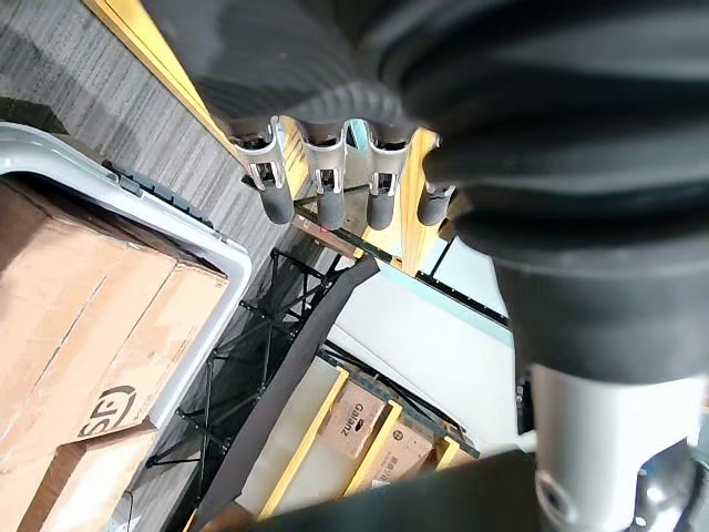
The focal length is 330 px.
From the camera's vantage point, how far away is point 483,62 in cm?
4.7

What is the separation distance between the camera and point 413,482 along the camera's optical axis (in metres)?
0.100

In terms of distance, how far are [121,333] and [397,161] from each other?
379 mm

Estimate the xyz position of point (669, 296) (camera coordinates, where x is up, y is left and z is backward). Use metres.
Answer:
(-0.002, -0.043, -0.046)

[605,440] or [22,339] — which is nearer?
[605,440]

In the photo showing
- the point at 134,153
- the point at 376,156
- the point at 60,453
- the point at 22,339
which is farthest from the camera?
the point at 134,153

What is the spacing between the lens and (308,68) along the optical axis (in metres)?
0.064

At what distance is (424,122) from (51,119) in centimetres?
87.6

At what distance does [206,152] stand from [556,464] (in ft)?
3.765

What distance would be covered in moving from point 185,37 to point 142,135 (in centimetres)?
94.6

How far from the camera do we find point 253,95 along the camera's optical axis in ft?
0.248

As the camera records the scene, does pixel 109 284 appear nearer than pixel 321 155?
No

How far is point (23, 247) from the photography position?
238 mm

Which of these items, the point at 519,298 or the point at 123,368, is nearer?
the point at 519,298

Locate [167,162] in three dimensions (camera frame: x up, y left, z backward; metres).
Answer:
(0.316, 0.533, -0.903)

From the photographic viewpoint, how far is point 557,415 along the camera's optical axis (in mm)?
61

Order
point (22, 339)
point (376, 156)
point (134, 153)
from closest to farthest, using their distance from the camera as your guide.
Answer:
point (376, 156)
point (22, 339)
point (134, 153)

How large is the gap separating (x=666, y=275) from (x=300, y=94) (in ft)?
0.242

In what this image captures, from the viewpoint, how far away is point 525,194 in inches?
2.08

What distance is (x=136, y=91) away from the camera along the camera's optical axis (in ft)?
2.426

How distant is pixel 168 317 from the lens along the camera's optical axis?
1.357 ft

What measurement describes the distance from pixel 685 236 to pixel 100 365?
468 millimetres

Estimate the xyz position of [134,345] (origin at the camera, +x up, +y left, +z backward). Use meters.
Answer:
(-0.077, 0.268, -0.390)
